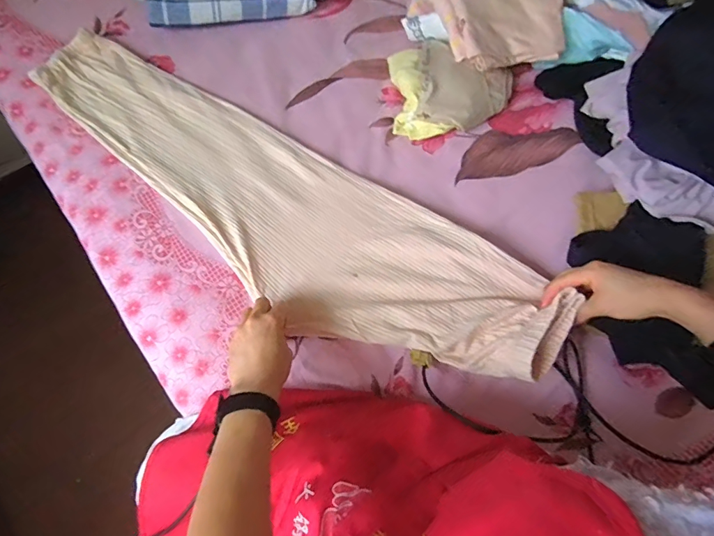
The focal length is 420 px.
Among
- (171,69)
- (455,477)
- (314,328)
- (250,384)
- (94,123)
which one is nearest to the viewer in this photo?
(455,477)

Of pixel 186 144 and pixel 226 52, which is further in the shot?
pixel 226 52

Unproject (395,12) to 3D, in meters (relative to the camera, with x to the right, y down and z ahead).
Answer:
(0.072, -0.504, 0.838)

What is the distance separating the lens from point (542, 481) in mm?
268

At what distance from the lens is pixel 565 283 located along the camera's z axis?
1.885 ft

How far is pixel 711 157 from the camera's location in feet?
2.598

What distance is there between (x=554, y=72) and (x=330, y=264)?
1.809 feet

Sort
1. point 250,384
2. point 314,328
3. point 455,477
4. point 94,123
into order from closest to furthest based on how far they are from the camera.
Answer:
1. point 455,477
2. point 250,384
3. point 314,328
4. point 94,123

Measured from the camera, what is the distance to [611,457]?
1.872 ft

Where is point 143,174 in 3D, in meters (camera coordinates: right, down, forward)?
(-0.340, -0.148, 0.647)

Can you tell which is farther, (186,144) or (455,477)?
(186,144)

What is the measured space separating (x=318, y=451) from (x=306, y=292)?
21.8 centimetres

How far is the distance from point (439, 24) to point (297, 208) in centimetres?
42.2

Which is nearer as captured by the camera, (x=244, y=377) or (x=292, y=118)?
(x=244, y=377)

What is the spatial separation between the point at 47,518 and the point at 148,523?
2.277ft

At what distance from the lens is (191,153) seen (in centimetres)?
67.3

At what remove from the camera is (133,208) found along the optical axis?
635 mm

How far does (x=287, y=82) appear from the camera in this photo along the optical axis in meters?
0.776

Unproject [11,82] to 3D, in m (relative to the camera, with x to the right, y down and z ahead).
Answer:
(-0.594, -0.318, 0.687)

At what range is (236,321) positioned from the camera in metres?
0.590

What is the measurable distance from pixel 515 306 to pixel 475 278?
0.217 ft

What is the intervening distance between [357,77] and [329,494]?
2.273 feet

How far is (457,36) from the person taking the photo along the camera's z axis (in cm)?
71.0
